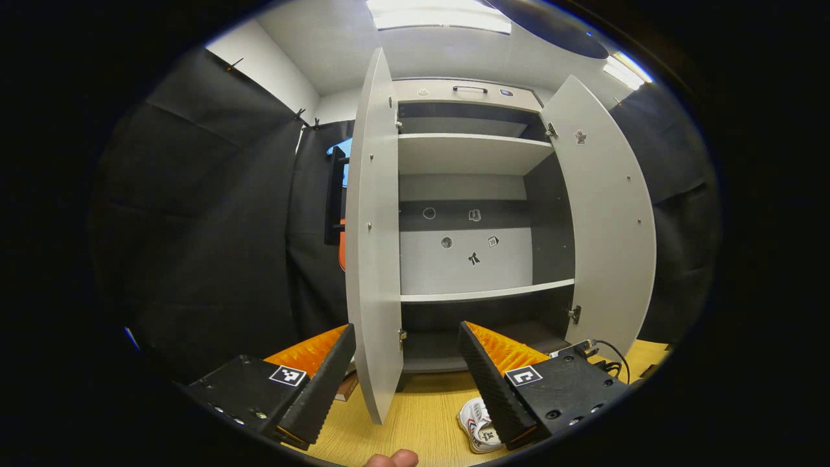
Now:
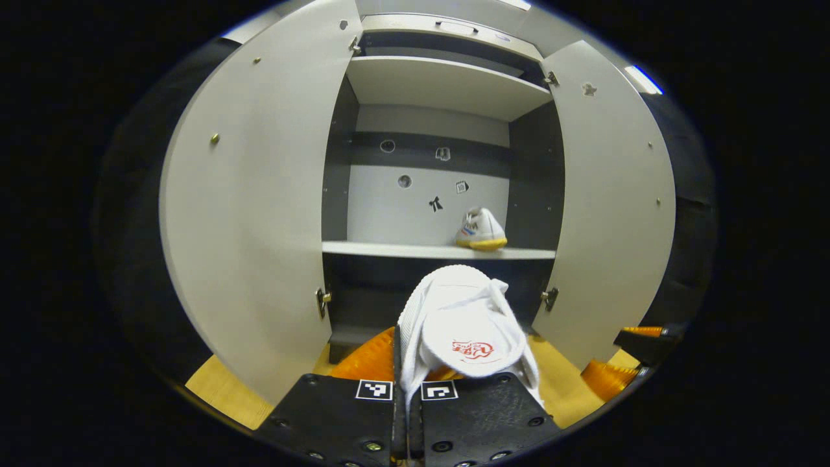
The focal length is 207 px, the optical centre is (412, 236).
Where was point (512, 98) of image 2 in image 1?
[522, 156]
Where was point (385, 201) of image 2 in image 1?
[432, 261]
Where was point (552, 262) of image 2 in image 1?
[573, 286]
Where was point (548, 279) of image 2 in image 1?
[571, 301]
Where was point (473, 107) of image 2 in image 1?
[491, 170]
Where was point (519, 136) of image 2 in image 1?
[532, 188]
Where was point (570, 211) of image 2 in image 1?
[579, 245]
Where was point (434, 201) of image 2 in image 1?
[472, 256]
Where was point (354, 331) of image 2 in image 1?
[418, 362]
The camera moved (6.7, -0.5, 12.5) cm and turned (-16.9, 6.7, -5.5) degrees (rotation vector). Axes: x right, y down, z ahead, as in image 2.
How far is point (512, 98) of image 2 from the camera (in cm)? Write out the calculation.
In image 1: (522, 156)
Lens distortion: too large to triangulate
Depth: about 37.4 cm
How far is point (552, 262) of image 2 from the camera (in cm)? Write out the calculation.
In image 1: (573, 286)
Lens distortion: too large to triangulate
Depth: about 37.0 cm
